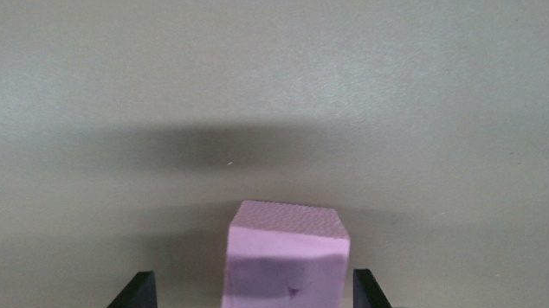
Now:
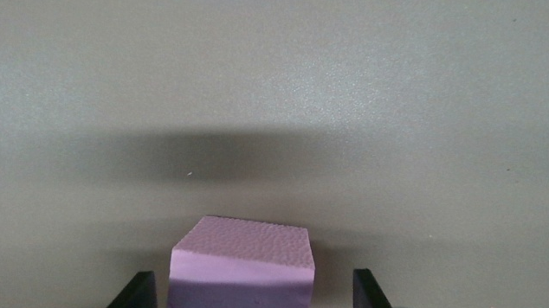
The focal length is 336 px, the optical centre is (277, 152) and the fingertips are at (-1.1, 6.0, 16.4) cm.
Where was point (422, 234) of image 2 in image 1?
[435, 211]
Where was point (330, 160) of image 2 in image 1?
[353, 148]
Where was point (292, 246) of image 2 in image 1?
[326, 222]
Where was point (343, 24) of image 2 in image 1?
[364, 27]
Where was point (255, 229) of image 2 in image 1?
[291, 210]
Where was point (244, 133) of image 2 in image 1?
[277, 126]
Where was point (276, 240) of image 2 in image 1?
[311, 218]
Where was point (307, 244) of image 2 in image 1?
[338, 221]
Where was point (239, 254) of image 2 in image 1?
[285, 229]
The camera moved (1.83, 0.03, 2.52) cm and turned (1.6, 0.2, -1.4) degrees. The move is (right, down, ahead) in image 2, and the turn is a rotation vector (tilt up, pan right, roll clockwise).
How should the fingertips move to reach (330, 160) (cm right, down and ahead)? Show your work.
In image 1: (353, 148)
Lens distortion: small
Without the rotation = (353, 148) rotated by (-1.6, -0.2, 1.4) degrees = (352, 159)
Parallax in x = 352 - 330 = 22 px
Pixels from centre = 352 - 277 = 75 px
Depth = (focal length · move right - pixels from centre · move ahead) / parallax = (336 · 1.83 - 75 · 2.52) / 22 = (614.88 - 189) / 22 = 425.88 / 22 = 19.4 cm
Right of the camera = (x - centre x) · depth / focal length = (330 - 277) · 19.4 / 336 = 3.1 cm
Down from the camera = (y - centre y) · depth / focal length = (160 - 152) · 19.4 / 336 = 0.5 cm
From the fingertips = (right, down, depth) - fingertips = (3.1, 0.5, 19.4) - (-1.1, 6.0, 16.4) = (4.2, -5.5, 3.0) cm
Between the fingers? no
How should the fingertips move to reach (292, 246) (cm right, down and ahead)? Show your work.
In image 1: (326, 222)
Lens distortion: small
Without the rotation = (326, 222) rotated by (-1.6, -0.2, 1.4) degrees = (323, 233)
Parallax in x = 323 - 292 = 31 px
Pixels from centre = 323 - 277 = 46 px
Depth = (focal length · move right - pixels from centre · move ahead) / parallax = (336 · 1.83 - 46 · 2.52) / 31 = (614.88 - 115.92) / 31 = 498.96 / 31 = 16.1 cm
Right of the camera = (x - centre x) · depth / focal length = (292 - 277) · 16.1 / 336 = 0.7 cm
Down from the camera = (y - centre y) · depth / focal length = (246 - 152) · 16.1 / 336 = 4.5 cm
From the fingertips = (right, down, depth) - fingertips = (0.7, 4.5, 16.1) - (-1.1, 6.0, 16.4) = (1.8, -1.5, -0.3) cm
Between the fingers? maybe
